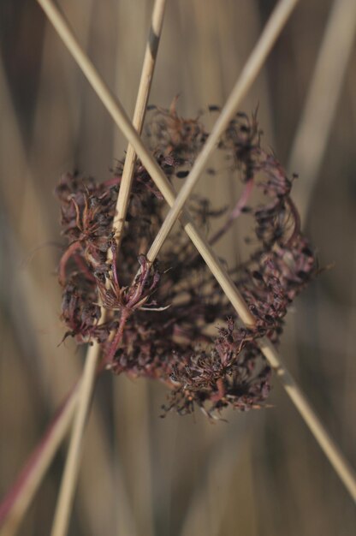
How wide is the dark brown floret at (182, 277) from the gripper's point of view? I'd put it at 3.9 cm.
I want to know how far the purple-tinged stem at (234, 211) is from the camera. 15.1 cm or so.
The dark brown floret at (182, 277) — depth? That's 14.7 cm.
